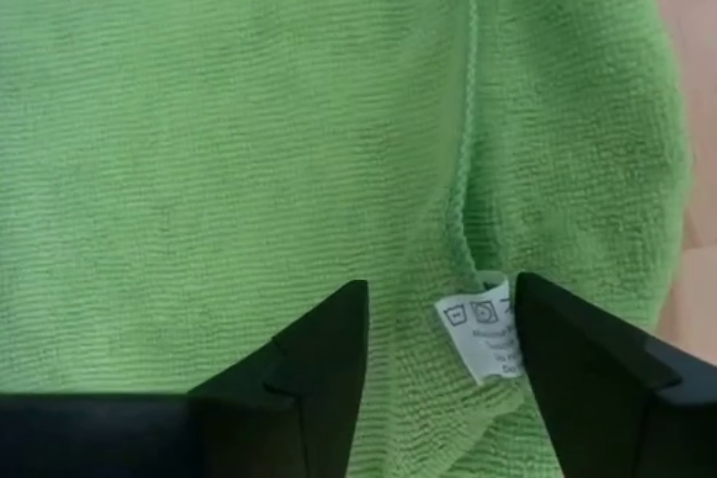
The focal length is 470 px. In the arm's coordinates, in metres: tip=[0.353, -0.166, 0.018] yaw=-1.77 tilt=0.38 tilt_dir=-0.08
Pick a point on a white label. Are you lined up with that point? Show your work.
White label: pixel (483, 335)
Going straight down, the gripper lands at: (443, 302)
Error right in the picture ≈ 0.009 m
Error up in the picture ≈ -0.007 m
Picture right, in the arm's axes = (cos(yaw), sin(yaw)) = (cos(-1.77), sin(-1.77)) = (-0.198, -0.980)
Picture up, in the arm's axes = (-sin(yaw), cos(yaw)) = (0.980, -0.198)
Move = error right × picture right + error up × picture up = 0.009 × (-0.198, -0.980) + (-0.007) × (0.980, -0.198) = (-0.009, -0.007) m
Goal = tip + move = (0.353, -0.166) + (-0.009, -0.007) = (0.344, -0.173) m
Length of the move = √((-0.009)² + (-0.007)²) = 0.011 m
Lined up (within 0.02 m)? 0.011 < 0.02, so yes
